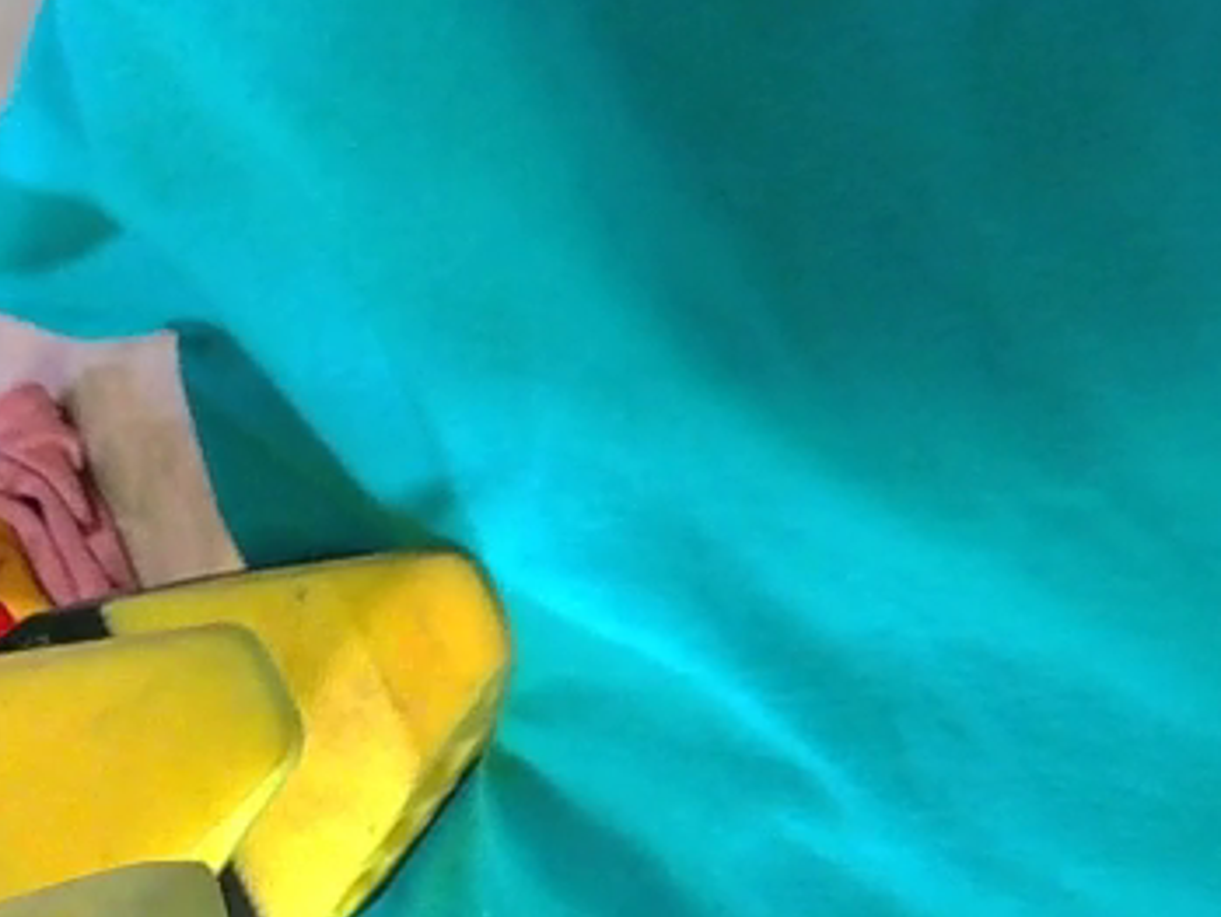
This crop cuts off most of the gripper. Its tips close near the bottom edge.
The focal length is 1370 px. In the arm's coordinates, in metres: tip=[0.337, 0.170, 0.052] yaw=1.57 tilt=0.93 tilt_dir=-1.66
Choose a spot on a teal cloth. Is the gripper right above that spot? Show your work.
Teal cloth: pixel (1033, 134)
Spot straight below the gripper: (1051, 756)
Offset right in the picture ≈ -0.005 m
Offset up in the picture ≈ 0.049 m
Picture right, in the arm's axes = (cos(yaw), sin(yaw)) = (cos(1.57), sin(1.57)) = (0.001, 1.000)
Picture up, in the arm's axes = (-sin(yaw), cos(yaw)) = (-1.000, 0.001)
Move = offset right × picture right + offset up × picture up = -0.005 × (0.001, 1.000) + 0.049 × (-1.000, 0.001) = (-0.049, -0.005) m
Goal = tip + move = (0.337, 0.170) + (-0.049, -0.005) = (0.288, 0.165) m
Distance to move = √((-0.049)² + (-0.005)²) = 0.049 m
Lined up (within 0.02 m)? 0.049 ≥ 0.02, so no
